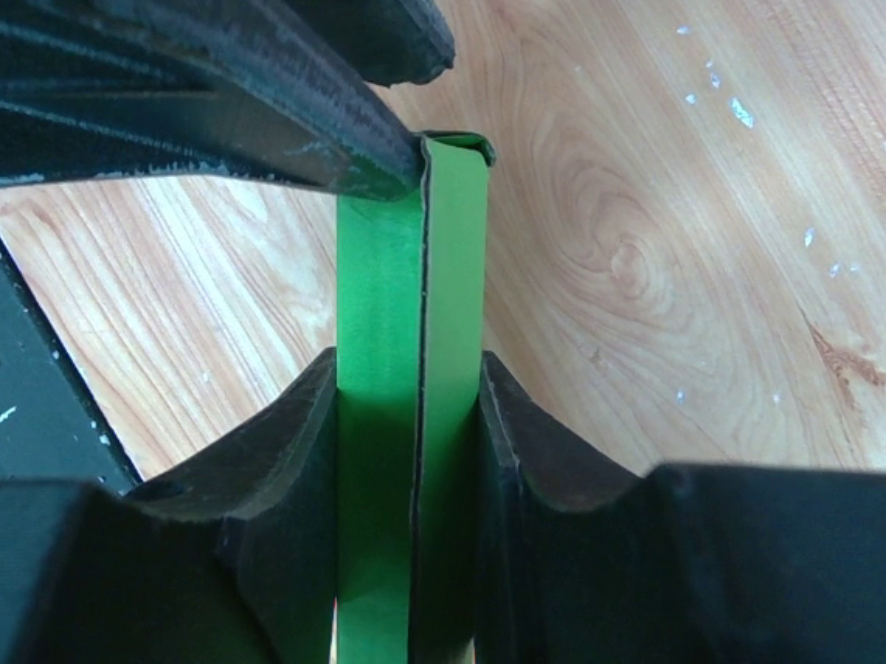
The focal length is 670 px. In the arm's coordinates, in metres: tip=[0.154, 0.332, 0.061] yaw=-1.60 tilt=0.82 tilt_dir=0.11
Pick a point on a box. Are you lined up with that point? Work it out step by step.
Box: at (411, 323)
Where the gripper would land if it went straight down: (410, 338)
Offset right in the image: about 0.015 m
Offset up in the image: about 0.015 m
Image right, in the arm's axes = (cos(yaw), sin(yaw)) = (cos(-1.60), sin(-1.60)) = (-0.029, -1.000)
Image up, in the arm's axes = (-sin(yaw), cos(yaw)) = (1.000, -0.029)
Move = offset right * image right + offset up * image up = 0.015 * (-0.029, -1.000) + 0.015 * (1.000, -0.029) = (0.015, -0.015) m
Goal = tip + move = (0.154, 0.332) + (0.015, -0.015) = (0.169, 0.317) m
Length of the move = sqrt(0.015^2 + (-0.015)^2) = 0.021 m
Lined up (within 0.02 m)? 0.021 >= 0.02, so no
